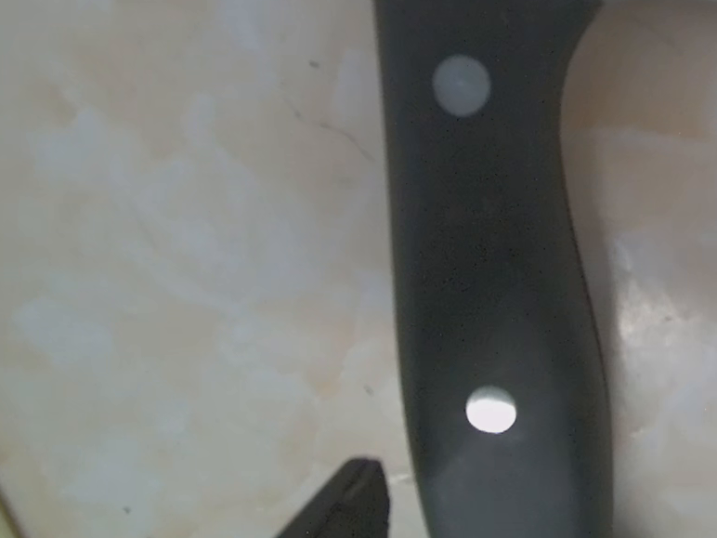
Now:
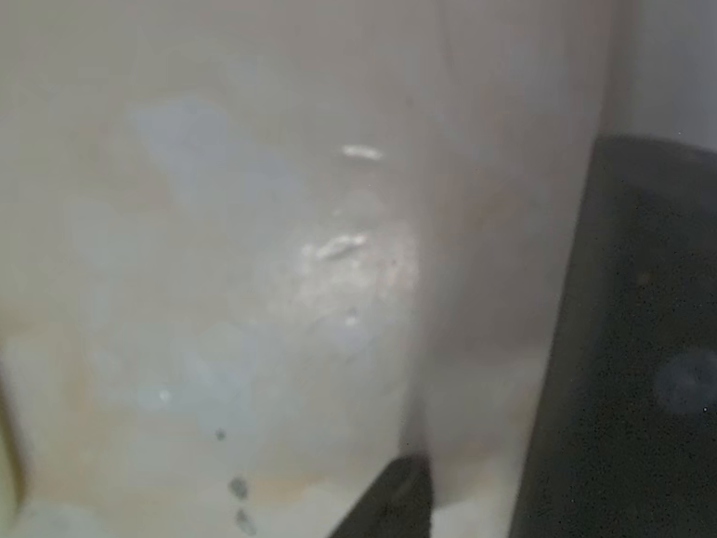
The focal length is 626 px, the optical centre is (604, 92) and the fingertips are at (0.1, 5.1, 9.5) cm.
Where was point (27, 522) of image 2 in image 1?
out of view
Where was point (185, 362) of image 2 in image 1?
[92, 461]
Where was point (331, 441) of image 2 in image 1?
[190, 503]
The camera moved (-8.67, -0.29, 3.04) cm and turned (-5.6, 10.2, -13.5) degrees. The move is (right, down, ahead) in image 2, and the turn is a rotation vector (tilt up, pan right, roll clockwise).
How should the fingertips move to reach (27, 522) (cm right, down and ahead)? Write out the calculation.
Match in image 1: out of view, so can't triangulate
Depth ~ 9.6 cm
Right of the camera ~ -8.9 cm
Down from the camera ~ 6.2 cm
From the fingertips = (right, down, depth) - fingertips = (-8.9, 6.2, 9.6) - (0.1, 5.1, 9.5) = (-9.0, 1.1, 0.1) cm
Between the fingers? no
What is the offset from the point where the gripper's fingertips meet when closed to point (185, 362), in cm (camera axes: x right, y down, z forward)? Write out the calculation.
Match in image 1: (92, 461)
Lens distortion: small
Without the rotation = (92, 461) rotated by (5.6, -10.2, 13.5) degrees = (-178, 287)
Shift in x = -178 - 185 = -363 px
Pixels from centre = -178 - 604 = -782 px
Depth = (focal length * move right - pixels from centre * move ahead) / shift = (626 * (-8.67) - (-782) * 3.04) / (-363) = (-5427.42 - (-2377.28)) / (-363) = -3050.14 / (-363) = 8.4 cm
Right of the camera ~ -5.6 cm
Down from the camera ~ 3.4 cm
From the fingertips = (right, down, depth) - fingertips = (-5.6, 3.4, 8.4) - (0.1, 5.1, 9.5) = (-5.7, -1.7, -1.1) cm
Between the fingers? no
